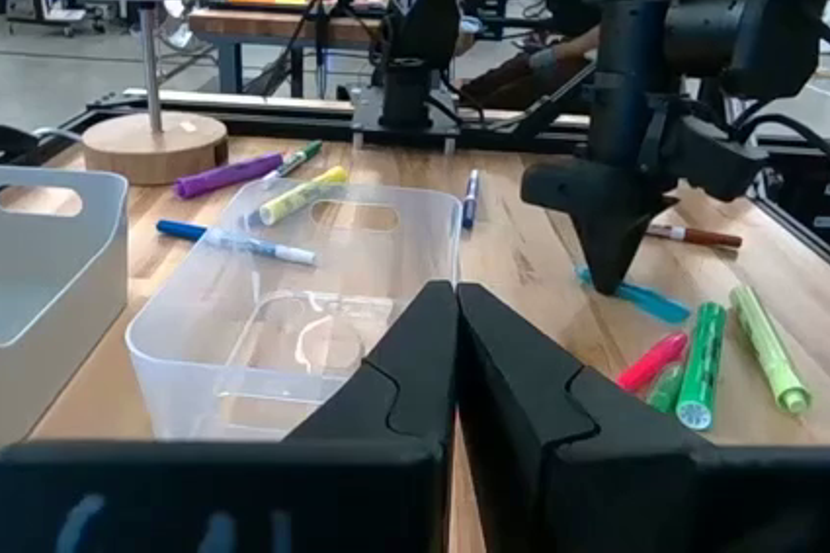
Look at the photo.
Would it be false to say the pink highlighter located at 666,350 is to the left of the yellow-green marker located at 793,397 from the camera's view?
No.
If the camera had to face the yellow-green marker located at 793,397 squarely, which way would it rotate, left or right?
Right.
